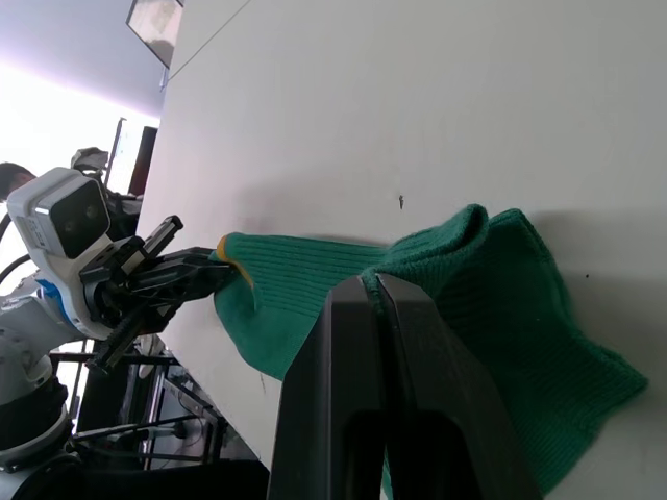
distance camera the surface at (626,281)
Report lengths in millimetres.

112 millimetres

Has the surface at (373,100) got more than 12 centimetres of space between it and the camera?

yes

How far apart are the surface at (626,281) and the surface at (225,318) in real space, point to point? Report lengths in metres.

0.213 metres

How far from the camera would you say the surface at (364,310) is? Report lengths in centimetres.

7.2 centimetres

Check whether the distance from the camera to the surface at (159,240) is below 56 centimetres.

yes

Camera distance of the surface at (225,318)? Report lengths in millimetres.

261 millimetres

